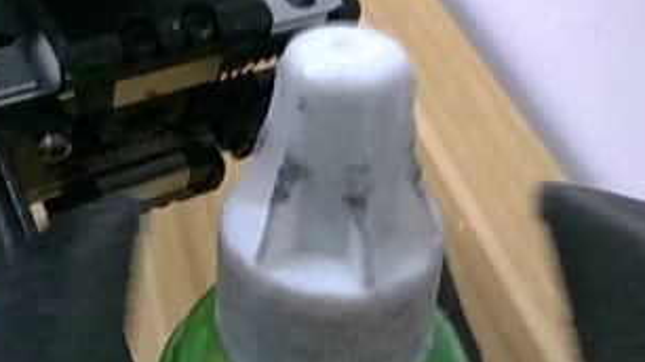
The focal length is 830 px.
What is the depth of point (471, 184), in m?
0.41
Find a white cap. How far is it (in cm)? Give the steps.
Location: (331, 230)
Endpoints: (223, 212), (440, 222)
Size in pixels = sqrt((440 - 223)^2 + (222 - 212)^2) = 217 px
Real size: about 2.4 cm
Distance from the camera = focal length * real size / size in pixels = 830 * 2.4 / 217 = 9.2 cm
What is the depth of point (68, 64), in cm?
12.3
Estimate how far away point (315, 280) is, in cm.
8.4
